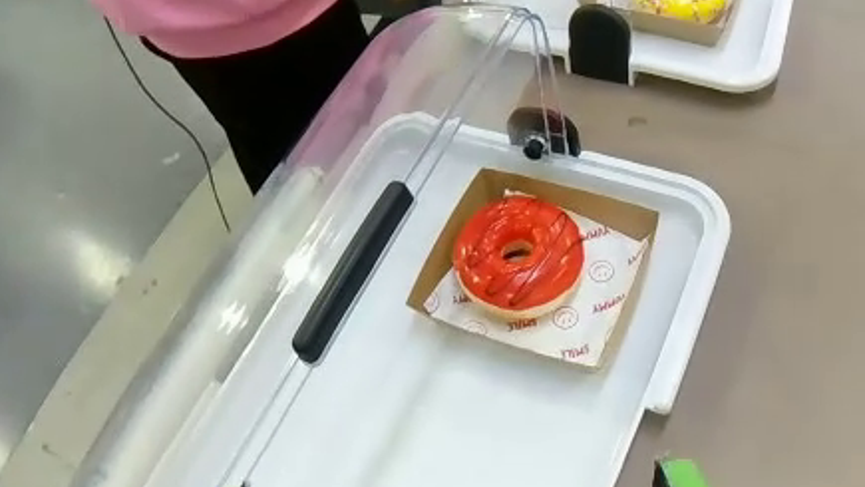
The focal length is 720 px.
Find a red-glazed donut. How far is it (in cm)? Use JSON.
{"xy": [519, 251], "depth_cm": 52.6}
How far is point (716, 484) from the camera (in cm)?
41.8
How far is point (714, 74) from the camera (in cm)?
55.7
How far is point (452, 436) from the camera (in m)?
0.467
